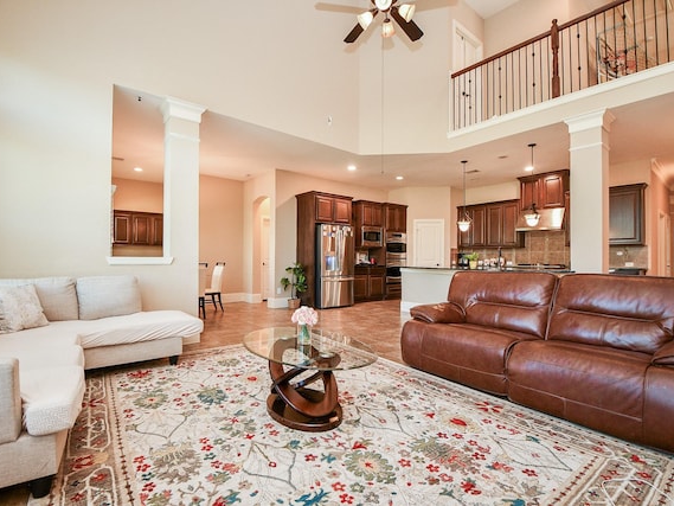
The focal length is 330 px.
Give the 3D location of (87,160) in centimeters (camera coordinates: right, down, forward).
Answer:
(-281, -104, 370)

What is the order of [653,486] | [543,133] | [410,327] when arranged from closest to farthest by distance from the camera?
[653,486] < [410,327] < [543,133]

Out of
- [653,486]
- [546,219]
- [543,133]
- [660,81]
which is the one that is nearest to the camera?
[653,486]

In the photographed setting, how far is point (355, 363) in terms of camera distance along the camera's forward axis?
210 centimetres

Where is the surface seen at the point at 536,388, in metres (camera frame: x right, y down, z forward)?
(1.39, 0.94, 2.34)

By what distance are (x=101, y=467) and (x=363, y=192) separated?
27.0ft

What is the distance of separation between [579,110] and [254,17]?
482 centimetres

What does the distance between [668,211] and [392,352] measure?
903 cm

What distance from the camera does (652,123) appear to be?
15.5ft

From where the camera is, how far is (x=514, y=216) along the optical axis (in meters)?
8.10

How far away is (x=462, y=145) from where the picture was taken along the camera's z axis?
589 centimetres

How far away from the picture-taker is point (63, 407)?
1.51m

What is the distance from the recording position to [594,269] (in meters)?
4.32

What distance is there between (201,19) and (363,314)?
538cm

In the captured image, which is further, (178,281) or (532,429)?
(178,281)

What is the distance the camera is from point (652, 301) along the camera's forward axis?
2.47 metres

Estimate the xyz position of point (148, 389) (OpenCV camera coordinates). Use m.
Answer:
(-1.58, 1.14, 2.76)

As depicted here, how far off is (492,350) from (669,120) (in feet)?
15.2

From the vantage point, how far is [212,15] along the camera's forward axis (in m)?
4.56

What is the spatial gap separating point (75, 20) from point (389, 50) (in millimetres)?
4998

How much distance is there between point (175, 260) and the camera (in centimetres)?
418

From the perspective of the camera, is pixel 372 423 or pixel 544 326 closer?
pixel 372 423

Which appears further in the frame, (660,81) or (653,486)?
(660,81)
